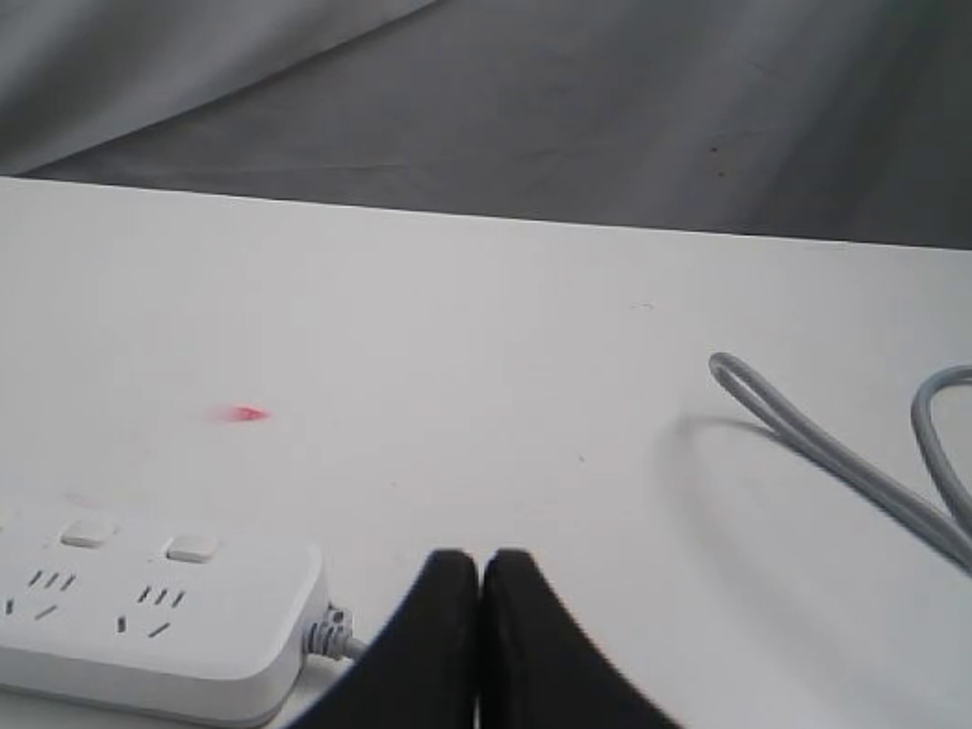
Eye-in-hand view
Relative to the hand, does the power strip fall on the left or right?
A. left
B. right
A. left
Right or left: which way to slide the gripper toward the switch located at (x=191, y=548)?
A. right
B. left
B. left
Would moving the gripper 4 inches in its pointing direction leave it still before the power strip?
A. No
B. Yes
B. Yes
From the tips of the fingers, how far forward along the approach axis is the switch located at (x=191, y=548)?
A. 8.0 inches
B. 3.8 inches
A. 8.0 inches
